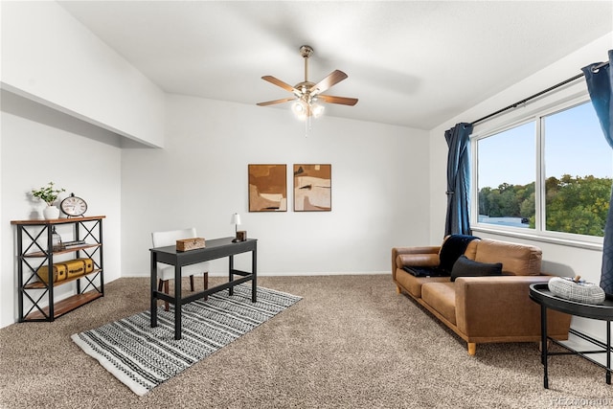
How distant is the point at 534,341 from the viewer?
219 cm

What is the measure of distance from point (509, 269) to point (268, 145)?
142 inches

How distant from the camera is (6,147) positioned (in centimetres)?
274

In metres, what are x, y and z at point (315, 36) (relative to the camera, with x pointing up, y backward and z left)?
(1.50, -2.48, -0.08)

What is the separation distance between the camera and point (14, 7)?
2.09 meters

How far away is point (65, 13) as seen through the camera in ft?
8.30

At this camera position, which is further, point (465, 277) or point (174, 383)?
point (465, 277)

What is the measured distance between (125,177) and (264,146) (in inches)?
91.4

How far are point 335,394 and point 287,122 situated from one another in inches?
153

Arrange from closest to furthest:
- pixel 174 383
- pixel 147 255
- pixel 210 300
pixel 174 383
pixel 210 300
pixel 147 255

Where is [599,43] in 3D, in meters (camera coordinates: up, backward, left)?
(1.21, -2.09, -2.20)

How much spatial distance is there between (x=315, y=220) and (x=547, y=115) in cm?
316

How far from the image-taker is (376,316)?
296cm

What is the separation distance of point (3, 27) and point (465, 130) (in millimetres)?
4571

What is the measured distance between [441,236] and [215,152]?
3.91 meters

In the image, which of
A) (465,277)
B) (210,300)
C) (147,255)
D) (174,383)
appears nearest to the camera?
(174,383)

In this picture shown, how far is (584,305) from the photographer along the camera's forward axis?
167 centimetres

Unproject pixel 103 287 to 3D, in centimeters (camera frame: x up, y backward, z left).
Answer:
(-112, -374, 273)

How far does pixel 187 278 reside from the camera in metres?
4.38

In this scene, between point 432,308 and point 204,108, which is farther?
point 204,108

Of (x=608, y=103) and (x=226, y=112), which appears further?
(x=226, y=112)

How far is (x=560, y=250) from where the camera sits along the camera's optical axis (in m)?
2.46

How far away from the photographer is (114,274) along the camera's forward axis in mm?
4383
